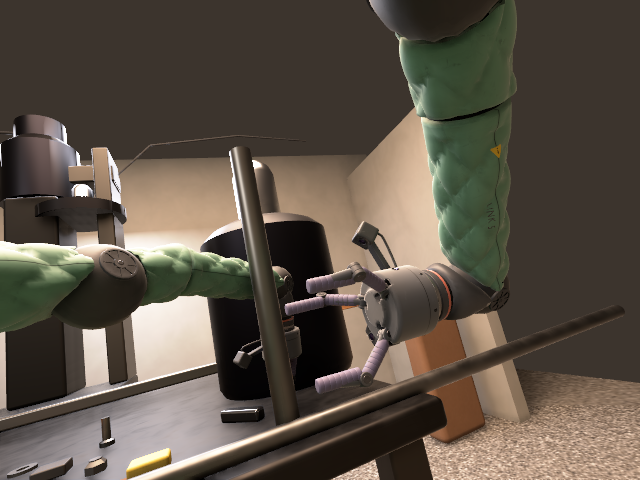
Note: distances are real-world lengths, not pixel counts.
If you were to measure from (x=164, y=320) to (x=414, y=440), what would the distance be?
8.556 feet

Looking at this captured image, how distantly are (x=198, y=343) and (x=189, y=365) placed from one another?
7.09 inches

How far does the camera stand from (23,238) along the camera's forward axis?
135.2 cm

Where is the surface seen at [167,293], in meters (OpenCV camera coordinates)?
(-0.208, 0.073, 0.432)

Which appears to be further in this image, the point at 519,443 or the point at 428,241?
the point at 428,241

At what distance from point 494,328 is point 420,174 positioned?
48.71 inches

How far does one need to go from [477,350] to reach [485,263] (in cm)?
220.5

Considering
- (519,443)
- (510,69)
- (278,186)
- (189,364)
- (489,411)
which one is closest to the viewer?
(510,69)

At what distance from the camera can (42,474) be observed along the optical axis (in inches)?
21.21

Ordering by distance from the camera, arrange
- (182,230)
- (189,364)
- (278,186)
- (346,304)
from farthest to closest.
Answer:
(278,186)
(182,230)
(189,364)
(346,304)

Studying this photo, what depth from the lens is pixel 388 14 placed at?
0.697 ft

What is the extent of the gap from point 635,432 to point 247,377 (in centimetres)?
209.5

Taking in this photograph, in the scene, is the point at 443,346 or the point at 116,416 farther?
the point at 443,346

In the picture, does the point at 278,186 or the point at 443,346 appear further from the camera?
the point at 278,186

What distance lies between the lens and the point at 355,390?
2.203 ft

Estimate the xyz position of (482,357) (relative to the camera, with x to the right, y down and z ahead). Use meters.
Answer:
(0.324, 0.234, 0.632)

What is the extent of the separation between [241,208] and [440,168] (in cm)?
36.4

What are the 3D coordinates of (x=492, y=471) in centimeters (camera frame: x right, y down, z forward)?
(85.5, 114.7, 157.1)

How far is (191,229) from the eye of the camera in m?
2.907

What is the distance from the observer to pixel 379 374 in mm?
3165

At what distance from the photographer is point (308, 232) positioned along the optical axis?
905mm

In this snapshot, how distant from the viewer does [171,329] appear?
2.641m

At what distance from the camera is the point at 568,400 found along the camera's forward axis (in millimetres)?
2140
